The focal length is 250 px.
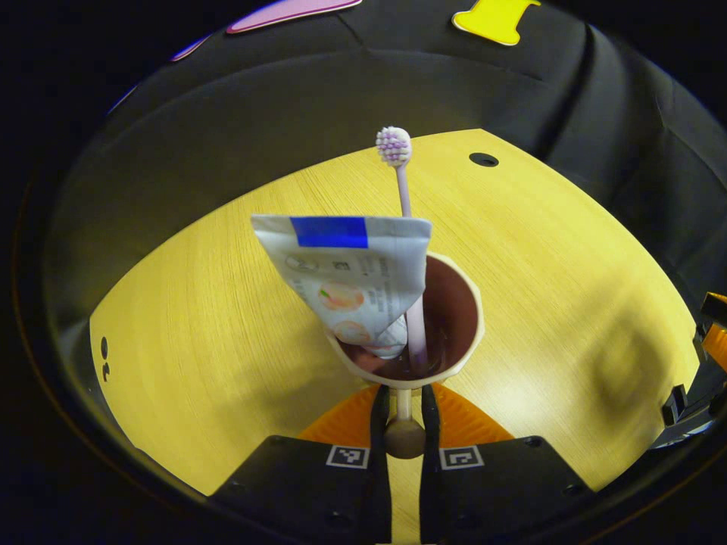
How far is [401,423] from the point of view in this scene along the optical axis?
0.10 m

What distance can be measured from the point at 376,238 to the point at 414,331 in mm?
82

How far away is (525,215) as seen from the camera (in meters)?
0.29

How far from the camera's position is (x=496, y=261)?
0.830 feet

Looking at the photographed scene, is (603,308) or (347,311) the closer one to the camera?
(347,311)

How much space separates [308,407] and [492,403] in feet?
0.58

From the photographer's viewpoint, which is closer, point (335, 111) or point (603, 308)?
point (603, 308)

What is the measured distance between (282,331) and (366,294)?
196mm

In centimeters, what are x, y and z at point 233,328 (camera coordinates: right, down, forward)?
(-15.6, 7.1, 25.0)

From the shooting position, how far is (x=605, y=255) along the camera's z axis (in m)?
0.23

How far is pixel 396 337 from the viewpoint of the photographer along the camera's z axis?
112 millimetres

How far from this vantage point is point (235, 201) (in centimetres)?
37.0

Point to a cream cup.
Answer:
(454, 356)

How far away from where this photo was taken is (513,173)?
0.34m

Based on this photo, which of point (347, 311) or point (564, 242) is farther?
point (564, 242)

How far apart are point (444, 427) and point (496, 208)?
0.32m

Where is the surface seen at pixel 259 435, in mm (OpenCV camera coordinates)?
(-121, 187, 181)

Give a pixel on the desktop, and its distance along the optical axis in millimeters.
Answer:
[227, 303], 268 millimeters

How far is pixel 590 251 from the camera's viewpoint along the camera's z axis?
0.784 feet

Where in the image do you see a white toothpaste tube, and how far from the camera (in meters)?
[352,279], 0.074 meters

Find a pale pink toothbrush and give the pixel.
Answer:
(395, 147)
